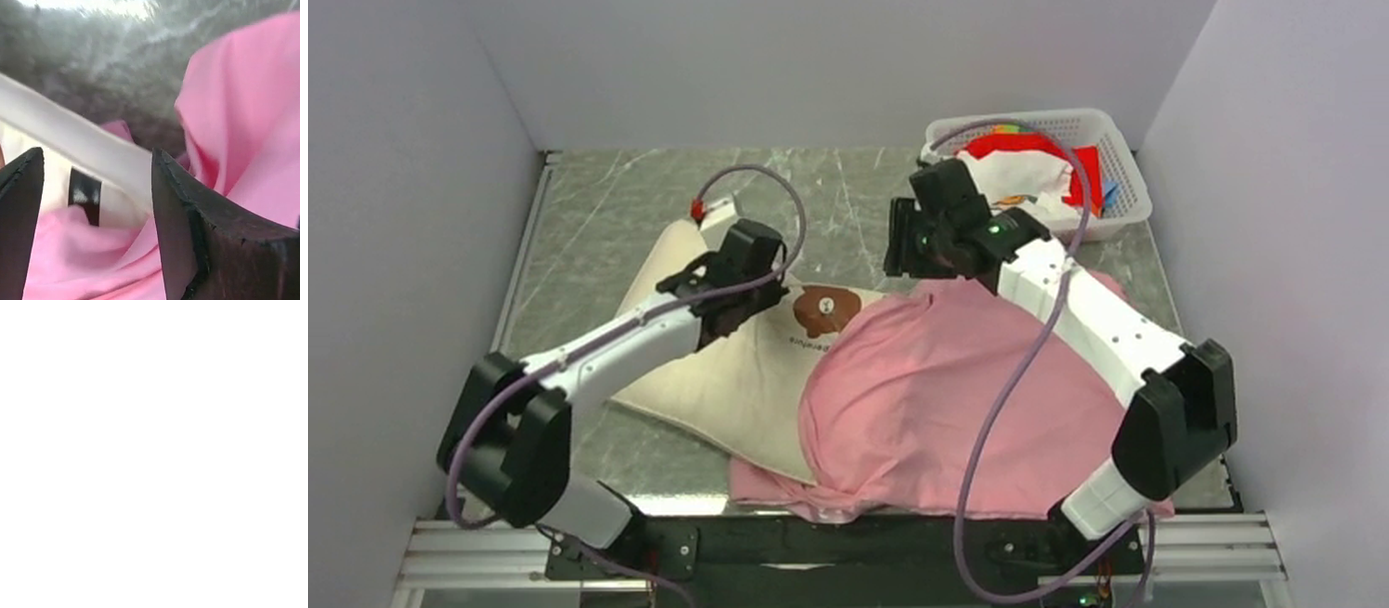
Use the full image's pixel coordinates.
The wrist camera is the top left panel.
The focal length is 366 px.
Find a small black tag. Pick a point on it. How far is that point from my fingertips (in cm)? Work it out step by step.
Where the fingertips would meet: pixel (95, 157), depth ≈ 14.9 cm
Small black tag: pixel (84, 192), depth ≈ 20.5 cm
Forward = object depth - fingertip depth = 20.5 - 14.9 = 5.6 cm
Right of the fingertips ≈ -0.8 cm
Down from the fingertips ≈ 2.7 cm
Straight-line distance = sqrt(forward^2 + right^2 + down^2) = sqrt(5.6^2 + (-0.8)^2 + 2.7^2) = 6.3 cm
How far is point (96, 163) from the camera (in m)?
0.206
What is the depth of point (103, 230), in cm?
20.7
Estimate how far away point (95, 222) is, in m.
0.208
